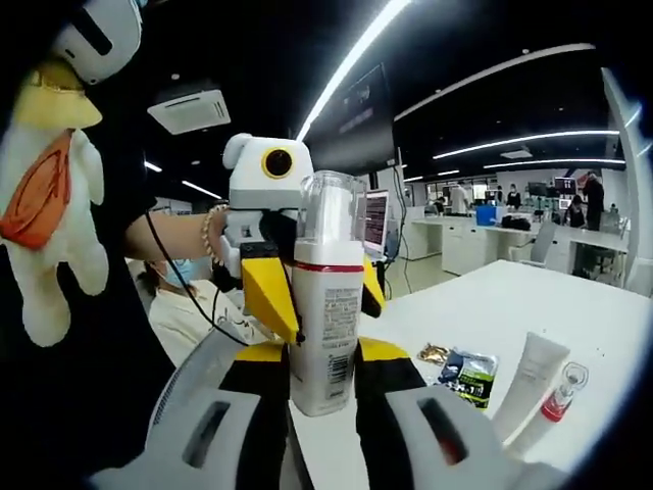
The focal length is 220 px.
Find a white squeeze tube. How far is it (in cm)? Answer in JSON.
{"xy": [330, 252], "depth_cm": 8.7}
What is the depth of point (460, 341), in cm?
39.9
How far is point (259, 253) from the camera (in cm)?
11.9
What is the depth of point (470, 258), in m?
2.340
